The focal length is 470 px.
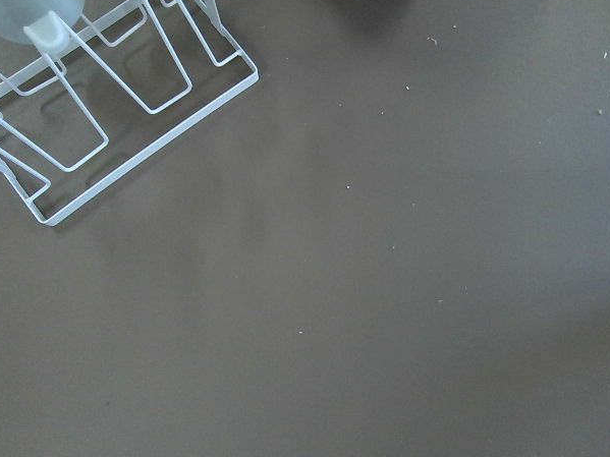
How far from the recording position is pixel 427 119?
0.431 meters

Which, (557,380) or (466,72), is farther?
(466,72)

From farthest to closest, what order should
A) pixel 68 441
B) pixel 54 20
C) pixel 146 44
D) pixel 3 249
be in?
pixel 146 44 → pixel 3 249 → pixel 68 441 → pixel 54 20

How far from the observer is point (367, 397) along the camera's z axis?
0.385 meters

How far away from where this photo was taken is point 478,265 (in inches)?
16.01

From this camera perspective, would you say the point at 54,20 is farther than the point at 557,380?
No

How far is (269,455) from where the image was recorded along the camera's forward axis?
0.376 m

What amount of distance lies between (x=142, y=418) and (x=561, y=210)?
0.398 m

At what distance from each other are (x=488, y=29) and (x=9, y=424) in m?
0.541

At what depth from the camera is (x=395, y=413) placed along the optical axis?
38.3 centimetres

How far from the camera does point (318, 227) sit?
16.17 inches

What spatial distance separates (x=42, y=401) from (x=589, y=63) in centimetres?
56.7

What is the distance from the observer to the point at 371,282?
40.2cm

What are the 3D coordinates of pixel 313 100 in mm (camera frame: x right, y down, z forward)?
(7, -117, 432)

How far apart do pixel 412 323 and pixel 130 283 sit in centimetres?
23.9

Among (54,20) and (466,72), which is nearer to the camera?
(54,20)

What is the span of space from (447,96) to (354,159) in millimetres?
107

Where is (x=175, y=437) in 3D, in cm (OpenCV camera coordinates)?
(-10.3, 16.6, 37.7)

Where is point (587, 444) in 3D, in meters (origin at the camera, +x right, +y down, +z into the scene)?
(0.231, 0.177, 0.380)

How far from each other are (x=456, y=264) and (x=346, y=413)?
0.156 meters

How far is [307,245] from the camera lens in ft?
1.337

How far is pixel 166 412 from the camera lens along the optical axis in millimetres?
381

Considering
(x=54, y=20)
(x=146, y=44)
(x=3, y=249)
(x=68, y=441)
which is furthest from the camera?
(x=146, y=44)
